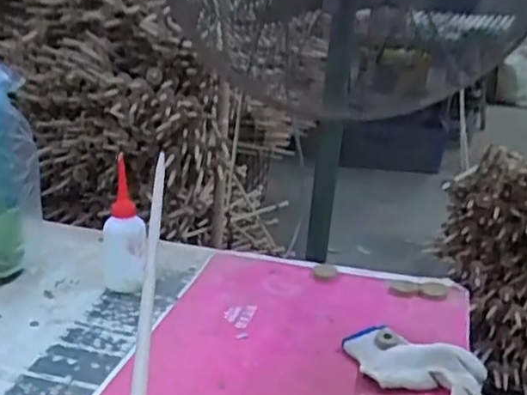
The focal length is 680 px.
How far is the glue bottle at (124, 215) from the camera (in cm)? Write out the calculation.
Opposite edges: (122, 152), (121, 293)
Real span ≈ 18.3 cm
Apparent span = √((122 - 121)² + (293 - 152)²) = 141 px
Depth = focal length × real span / apparent span = 680 × 18.3 / 141 = 88.3 cm
